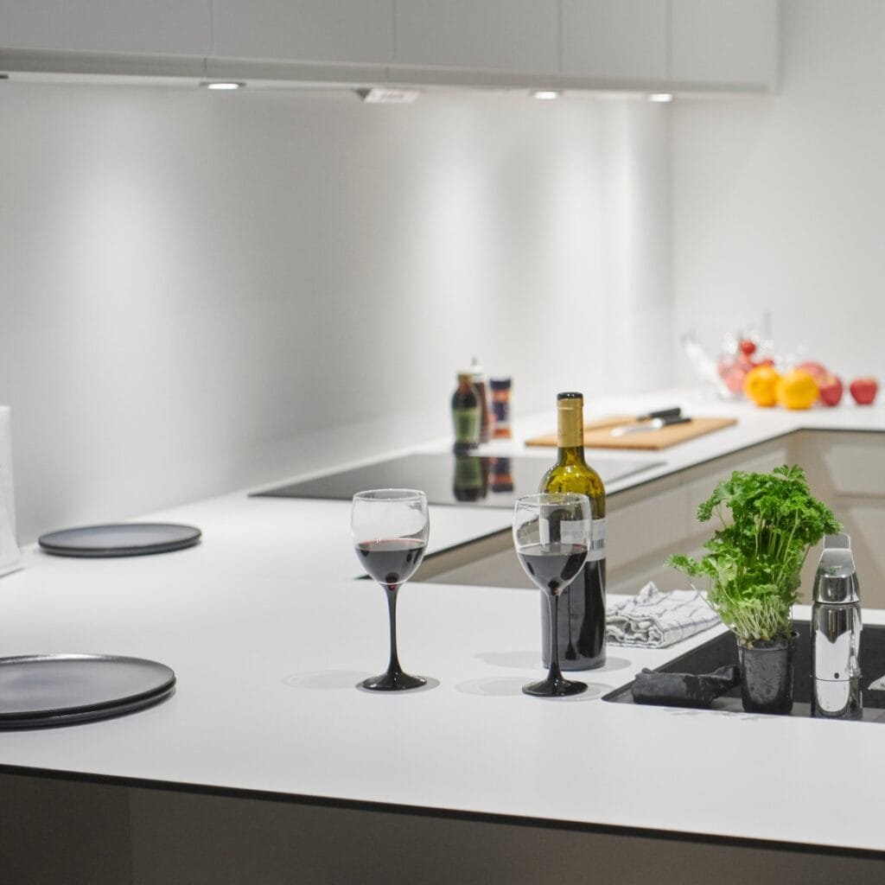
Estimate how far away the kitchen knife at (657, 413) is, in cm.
398.6
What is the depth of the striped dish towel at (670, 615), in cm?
192.4
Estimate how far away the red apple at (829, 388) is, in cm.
441.8
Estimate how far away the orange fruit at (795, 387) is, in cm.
434.4
